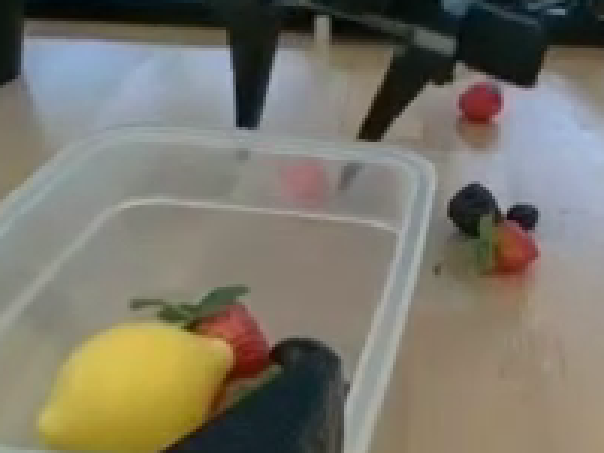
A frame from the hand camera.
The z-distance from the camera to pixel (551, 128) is 22.2 in.
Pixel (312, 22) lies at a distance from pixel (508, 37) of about 13.0 in.
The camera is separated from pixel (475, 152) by 21.0 in.
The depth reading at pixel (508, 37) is 16.6 in.
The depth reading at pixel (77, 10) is 29.3 in.
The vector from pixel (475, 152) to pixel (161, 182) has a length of 8.7 in.
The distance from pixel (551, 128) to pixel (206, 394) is 13.1 in.
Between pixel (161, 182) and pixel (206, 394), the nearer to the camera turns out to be pixel (206, 394).
